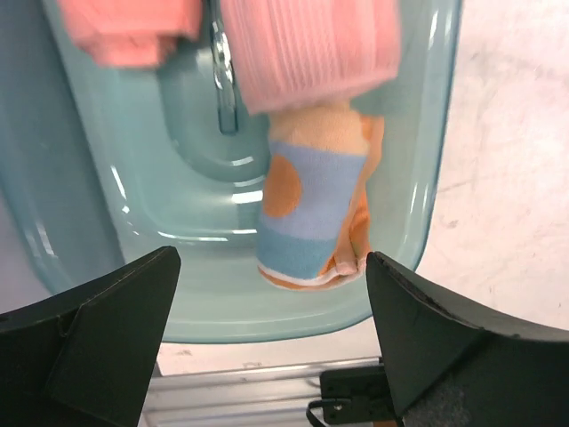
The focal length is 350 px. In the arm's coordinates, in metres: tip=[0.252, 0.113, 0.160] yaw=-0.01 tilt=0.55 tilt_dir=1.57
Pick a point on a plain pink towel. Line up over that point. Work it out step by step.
Plain pink towel: pixel (125, 33)
Spot straight below the gripper: (277, 203)
Offset right in the picture ≈ -0.077 m
Offset up in the picture ≈ 0.095 m
Picture right, in the arm's axes = (cos(yaw), sin(yaw)) = (cos(-0.01), sin(-0.01)) = (1.000, -0.010)
Picture up, in the arm's axes = (-sin(yaw), cos(yaw)) = (0.010, 1.000)
Move = offset right · picture right + offset up · picture up = -0.077 · (1.000, -0.010) + 0.095 · (0.010, 1.000) = (-0.076, 0.096) m
Target = tip + move = (0.252, 0.113) + (-0.076, 0.096) = (0.176, 0.209) m
Distance to move = √((-0.076)² + 0.096²) = 0.122 m
Lined up before the move (within 0.02 m)? 0.122 ≥ 0.02, so no
